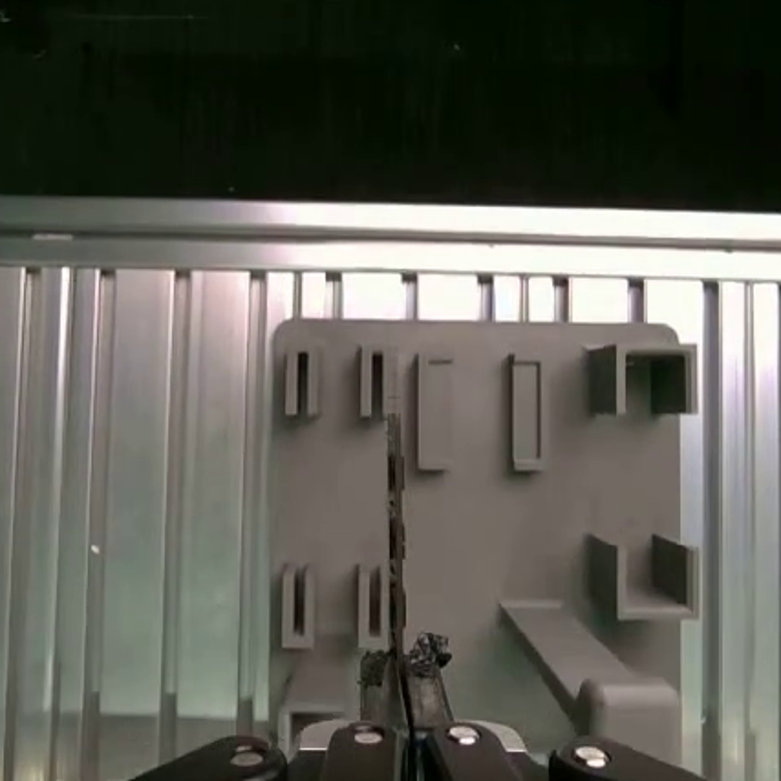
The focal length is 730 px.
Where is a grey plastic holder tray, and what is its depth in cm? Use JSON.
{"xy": [551, 569], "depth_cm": 36.3}
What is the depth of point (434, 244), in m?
0.378
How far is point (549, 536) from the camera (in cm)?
36.4
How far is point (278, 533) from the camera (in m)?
0.366
